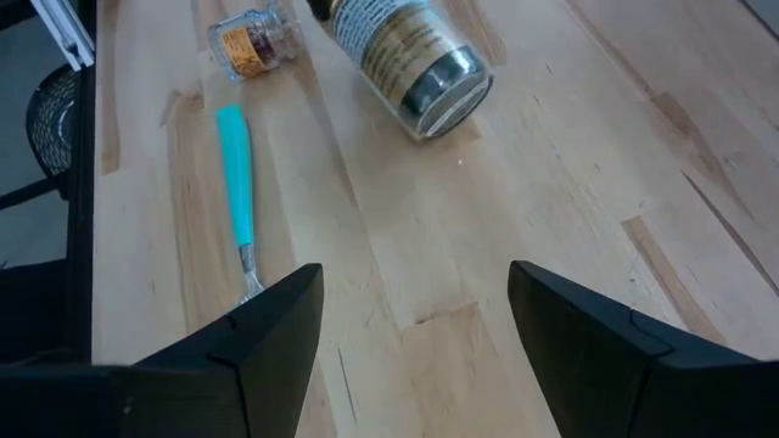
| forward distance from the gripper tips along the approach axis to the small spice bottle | 20 centimetres. |
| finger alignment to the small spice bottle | Left: 10 centimetres, up: 8 centimetres. |
